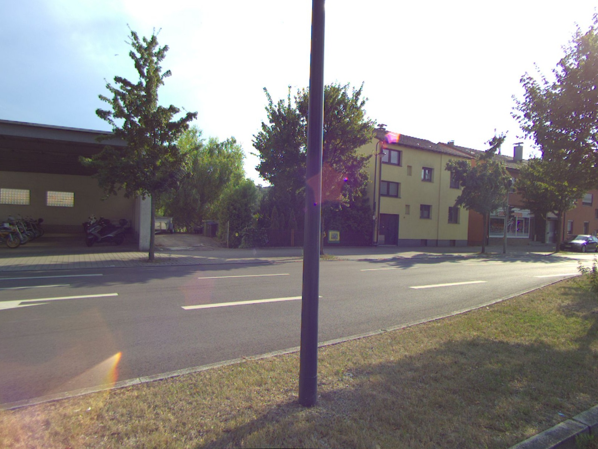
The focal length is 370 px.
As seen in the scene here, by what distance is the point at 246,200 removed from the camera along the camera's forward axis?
2582 cm

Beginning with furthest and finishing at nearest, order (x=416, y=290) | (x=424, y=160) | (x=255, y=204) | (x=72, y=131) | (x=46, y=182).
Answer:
(x=46, y=182) → (x=424, y=160) → (x=255, y=204) → (x=72, y=131) → (x=416, y=290)

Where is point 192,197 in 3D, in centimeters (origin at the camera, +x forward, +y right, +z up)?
(2636, -775, 185)

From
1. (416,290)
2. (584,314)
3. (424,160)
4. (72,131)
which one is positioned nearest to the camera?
(584,314)

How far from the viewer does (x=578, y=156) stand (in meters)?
6.50

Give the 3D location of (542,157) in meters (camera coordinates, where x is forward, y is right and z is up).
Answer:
(7.10, 4.52, 1.20)

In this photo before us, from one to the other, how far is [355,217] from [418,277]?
14.2 m

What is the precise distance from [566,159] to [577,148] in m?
0.26

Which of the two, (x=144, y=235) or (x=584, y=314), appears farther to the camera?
(x=144, y=235)

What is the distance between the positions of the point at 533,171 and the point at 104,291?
9191 millimetres

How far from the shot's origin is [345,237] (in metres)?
24.8

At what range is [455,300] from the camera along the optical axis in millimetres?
7644

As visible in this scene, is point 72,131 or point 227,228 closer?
point 72,131

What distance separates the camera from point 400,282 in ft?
32.2

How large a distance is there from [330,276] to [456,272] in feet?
14.4

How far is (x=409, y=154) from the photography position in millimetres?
27557

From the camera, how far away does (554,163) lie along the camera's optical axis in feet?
24.5

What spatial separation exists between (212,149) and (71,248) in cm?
1602

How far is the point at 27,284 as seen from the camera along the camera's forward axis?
26.0 feet

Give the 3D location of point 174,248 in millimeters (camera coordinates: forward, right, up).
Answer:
(17374, -5999, -1116)

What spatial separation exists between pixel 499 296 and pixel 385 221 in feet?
63.8

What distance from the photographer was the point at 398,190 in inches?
1064

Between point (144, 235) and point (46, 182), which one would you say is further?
point (46, 182)
